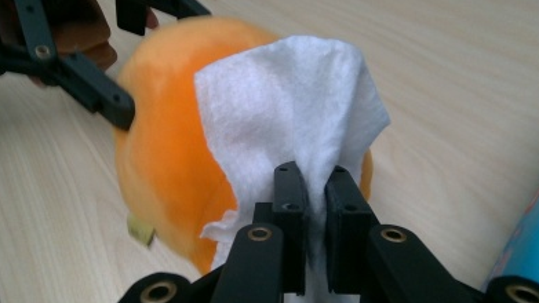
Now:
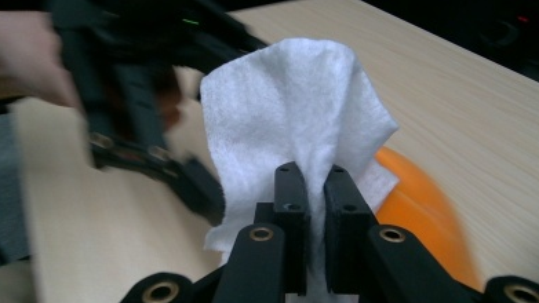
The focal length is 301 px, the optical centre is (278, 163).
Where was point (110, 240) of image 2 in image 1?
[63, 202]
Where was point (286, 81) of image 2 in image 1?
moved
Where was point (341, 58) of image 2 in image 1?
moved
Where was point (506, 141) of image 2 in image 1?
[499, 34]
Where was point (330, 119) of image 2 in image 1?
moved
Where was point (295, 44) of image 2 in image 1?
moved
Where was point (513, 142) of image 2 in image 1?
[508, 34]
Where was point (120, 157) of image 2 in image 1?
moved
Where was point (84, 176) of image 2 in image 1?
[34, 145]
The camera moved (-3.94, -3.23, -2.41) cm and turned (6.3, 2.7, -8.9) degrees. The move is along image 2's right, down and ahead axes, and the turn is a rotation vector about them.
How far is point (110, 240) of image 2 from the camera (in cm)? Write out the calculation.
Match in image 1: (63, 202)
Lens distortion: small
Corrected for the turn = (63, 202) rotated by (-6.3, -2.7, 8.9) degrees = (31, 201)
Parallax in x = 31 - 110 = -79 px
Pixels from centre = 31 - 278 = -247 px
Depth = (focal length * move right - pixels from centre * move ahead) / parallax = (301 * (-3.94) - (-247) * (-2.41)) / (-79) = (-1185.94 - 595.27) / (-79) = -1781.21 / (-79) = 22.5 cm
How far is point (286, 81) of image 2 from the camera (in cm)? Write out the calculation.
Match in image 1: it moved, so can't triangulate
Depth ≈ 10.3 cm
